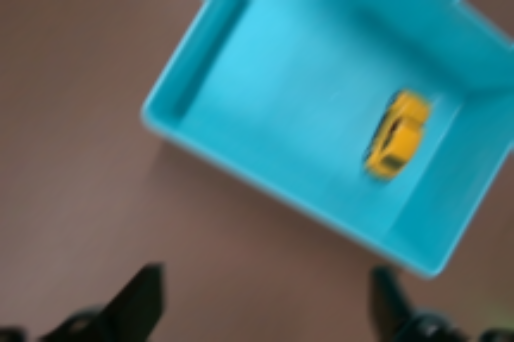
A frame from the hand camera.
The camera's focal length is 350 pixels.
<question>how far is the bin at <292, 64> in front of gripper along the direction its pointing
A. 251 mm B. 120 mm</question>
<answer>A.</answer>
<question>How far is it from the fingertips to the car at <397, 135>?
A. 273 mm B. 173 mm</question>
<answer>A.</answer>
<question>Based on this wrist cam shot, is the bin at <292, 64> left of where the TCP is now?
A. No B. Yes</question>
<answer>A.</answer>
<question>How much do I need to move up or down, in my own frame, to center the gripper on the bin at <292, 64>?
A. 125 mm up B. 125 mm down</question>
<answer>A.</answer>
